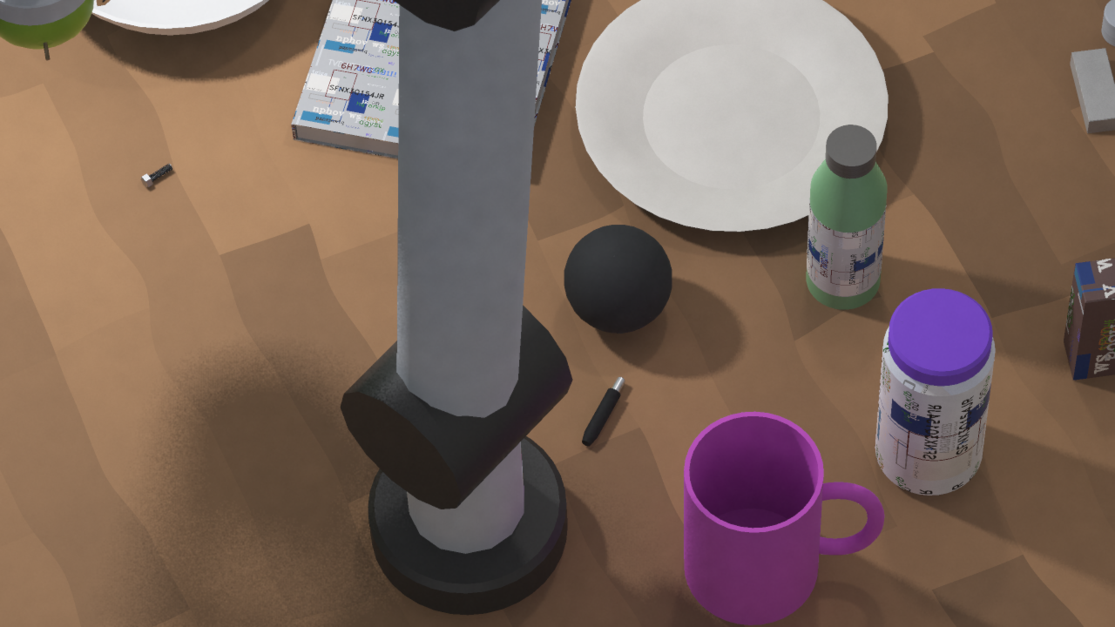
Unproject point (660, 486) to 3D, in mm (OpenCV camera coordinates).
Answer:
(62, 104, 2403)

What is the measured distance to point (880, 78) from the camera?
2.54 meters

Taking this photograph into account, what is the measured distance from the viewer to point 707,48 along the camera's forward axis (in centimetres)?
257.1

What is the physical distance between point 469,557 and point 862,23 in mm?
480

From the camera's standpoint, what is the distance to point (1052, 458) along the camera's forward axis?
94.73 inches

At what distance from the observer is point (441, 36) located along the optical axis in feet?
6.15

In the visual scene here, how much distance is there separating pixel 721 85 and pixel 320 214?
0.890ft

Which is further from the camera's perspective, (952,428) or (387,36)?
(387,36)

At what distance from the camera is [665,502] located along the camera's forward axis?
7.865ft

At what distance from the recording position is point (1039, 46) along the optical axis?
2.57 meters

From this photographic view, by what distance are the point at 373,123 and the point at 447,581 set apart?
1.129ft

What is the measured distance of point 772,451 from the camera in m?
2.33

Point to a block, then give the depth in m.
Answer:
(1094, 89), 2.534 m

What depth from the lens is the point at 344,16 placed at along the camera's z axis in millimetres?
2575

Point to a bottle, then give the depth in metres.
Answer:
(847,221), 2.384 metres

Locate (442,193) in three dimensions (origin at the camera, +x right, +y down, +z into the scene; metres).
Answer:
(-0.057, -0.060, 2.001)

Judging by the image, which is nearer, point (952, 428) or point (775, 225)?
point (952, 428)

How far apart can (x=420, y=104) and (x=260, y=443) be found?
53.1 centimetres

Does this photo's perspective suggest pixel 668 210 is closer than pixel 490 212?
No
